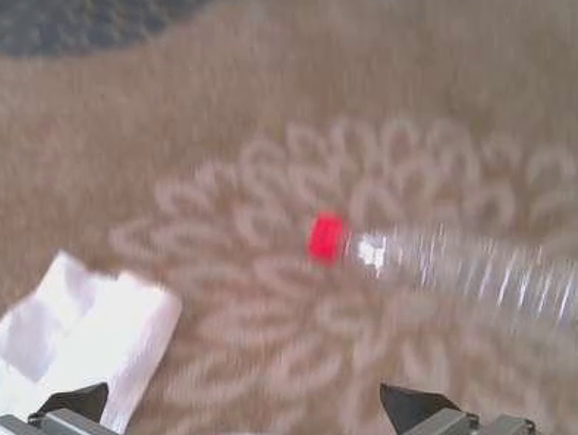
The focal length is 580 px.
**which is deeper the surface at 294,281 or the napkin at 35,368**
the surface at 294,281

**How far does the camera sit from the surface at 481,297 (cm)?**
around 41 cm

**I want to know how far the surface at 148,2 is from the camera. Use cm.**
around 72 cm

